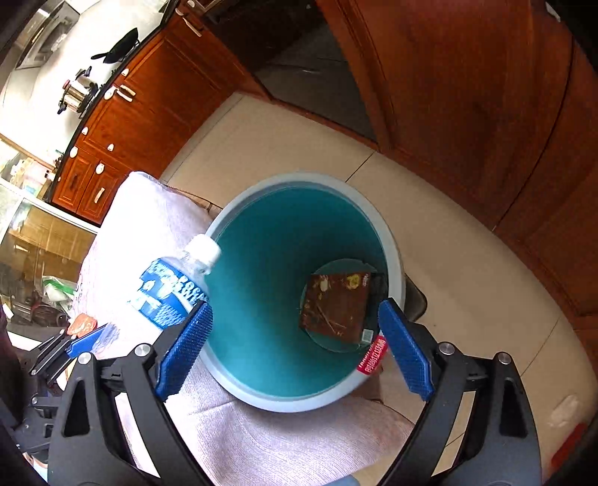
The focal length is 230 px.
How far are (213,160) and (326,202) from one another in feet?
3.38

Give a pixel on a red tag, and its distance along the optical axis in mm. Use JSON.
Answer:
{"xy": [371, 354], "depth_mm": 142}

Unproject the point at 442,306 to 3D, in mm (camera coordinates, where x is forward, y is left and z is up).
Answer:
(457, -352, -156)

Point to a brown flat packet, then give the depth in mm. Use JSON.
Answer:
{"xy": [336, 304], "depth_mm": 328}

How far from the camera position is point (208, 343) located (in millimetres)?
221

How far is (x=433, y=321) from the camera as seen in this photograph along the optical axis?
1.501 ft

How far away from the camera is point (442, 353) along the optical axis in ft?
0.21

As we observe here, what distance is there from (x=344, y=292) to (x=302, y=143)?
672 millimetres

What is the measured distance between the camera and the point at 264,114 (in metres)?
1.00

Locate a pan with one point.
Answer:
(119, 47)

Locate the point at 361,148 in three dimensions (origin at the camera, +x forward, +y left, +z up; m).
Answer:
(0.687, -0.215, 0.304)

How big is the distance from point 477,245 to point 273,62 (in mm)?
767

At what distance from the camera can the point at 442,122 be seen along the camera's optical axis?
28.8cm

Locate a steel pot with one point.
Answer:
(78, 93)

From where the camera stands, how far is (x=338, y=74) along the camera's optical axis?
39.9cm

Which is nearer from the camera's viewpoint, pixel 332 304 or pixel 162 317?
pixel 162 317

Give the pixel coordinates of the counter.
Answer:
(142,45)

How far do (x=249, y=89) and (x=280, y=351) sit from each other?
1.14 metres

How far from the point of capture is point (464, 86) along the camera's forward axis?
187 millimetres

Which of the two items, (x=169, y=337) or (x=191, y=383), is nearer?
(x=169, y=337)

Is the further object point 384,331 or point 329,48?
point 329,48

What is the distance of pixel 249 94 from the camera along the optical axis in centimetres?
103.0
